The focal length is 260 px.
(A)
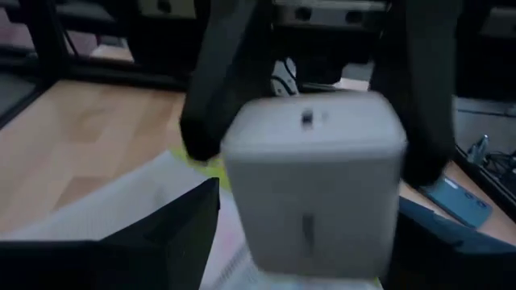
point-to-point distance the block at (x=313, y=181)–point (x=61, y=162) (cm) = 36.4
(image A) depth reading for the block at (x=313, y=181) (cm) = 6.2
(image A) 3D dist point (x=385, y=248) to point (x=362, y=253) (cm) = 0.6
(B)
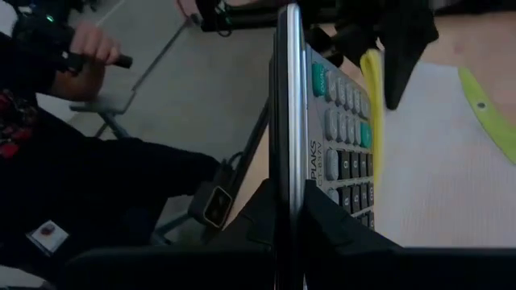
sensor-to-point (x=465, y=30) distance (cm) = 40.7
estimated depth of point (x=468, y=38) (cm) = 39.4
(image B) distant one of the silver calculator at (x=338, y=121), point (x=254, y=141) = point (x=254, y=141)
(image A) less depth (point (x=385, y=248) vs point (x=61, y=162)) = point (x=385, y=248)
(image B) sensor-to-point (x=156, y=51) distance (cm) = 252.9
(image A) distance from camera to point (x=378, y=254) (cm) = 7.2
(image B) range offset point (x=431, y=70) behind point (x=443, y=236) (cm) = 12.1
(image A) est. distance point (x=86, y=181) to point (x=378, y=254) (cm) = 33.2
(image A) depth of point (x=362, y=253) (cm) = 7.3
